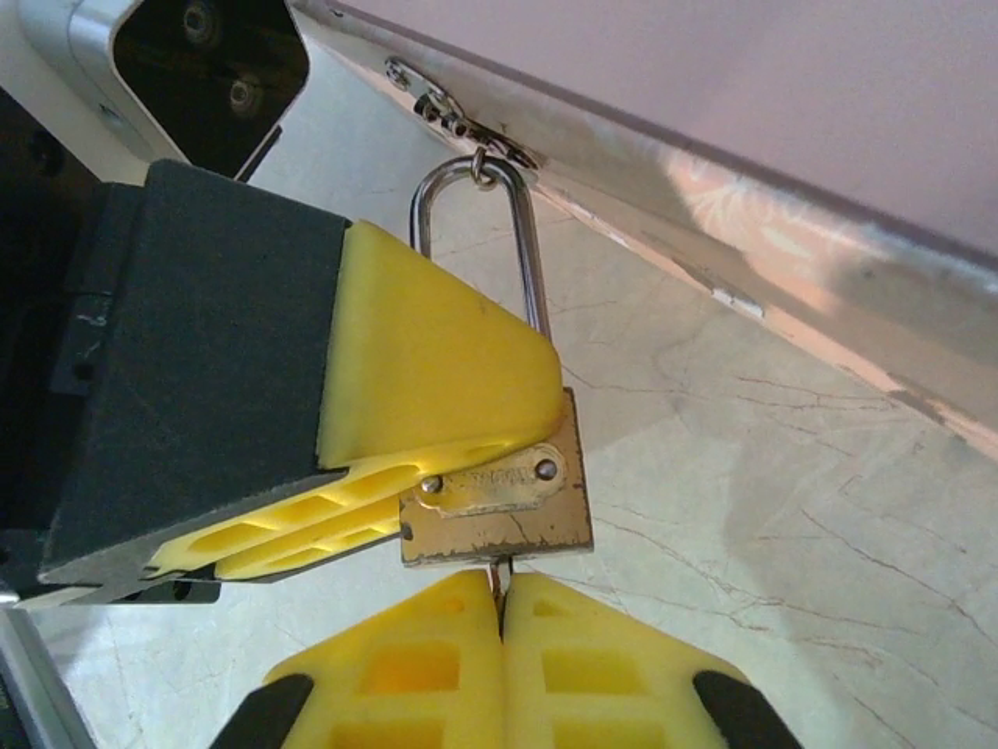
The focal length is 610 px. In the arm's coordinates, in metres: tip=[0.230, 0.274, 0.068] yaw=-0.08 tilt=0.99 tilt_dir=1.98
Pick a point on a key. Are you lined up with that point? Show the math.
Key: pixel (499, 579)
Going straight down, the gripper lands at: (653, 609)
Error right in the picture ≈ 0.004 m
Error up in the picture ≈ 0.003 m
Picture right, in the arm's axes = (cos(yaw), sin(yaw)) = (cos(-0.08), sin(-0.08)) = (0.997, -0.080)
Picture up, in the arm's axes = (-sin(yaw), cos(yaw)) = (0.080, 0.997)
Move = error right × picture right + error up × picture up = 0.004 × (0.997, -0.080) + 0.003 × (0.080, 0.997) = (0.004, 0.003) m
Goal = tip + move = (0.230, 0.274) + (0.004, 0.003) = (0.234, 0.277) m
Length of the move = √(0.004² + 0.003²) = 0.005 m
Lined up (within 0.02 m)? 0.005 < 0.02, so yes
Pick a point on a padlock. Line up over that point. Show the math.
Padlock: pixel (498, 498)
Going straight down, the gripper lands at: (653, 609)
Error right in the picture ≈ 0.004 m
Error up in the picture ≈ 0.015 m
Picture right, in the arm's axes = (cos(yaw), sin(yaw)) = (cos(-0.08), sin(-0.08)) = (0.997, -0.080)
Picture up, in the arm's axes = (-sin(yaw), cos(yaw)) = (0.080, 0.997)
Move = error right × picture right + error up × picture up = 0.004 × (0.997, -0.080) + 0.015 × (0.080, 0.997) = (0.005, 0.015) m
Goal = tip + move = (0.230, 0.274) + (0.005, 0.015) = (0.235, 0.289) m
Length of the move = √(0.005² + 0.015²) = 0.016 m
Lined up before the move (within 0.02 m)? 0.016 < 0.02, so yes
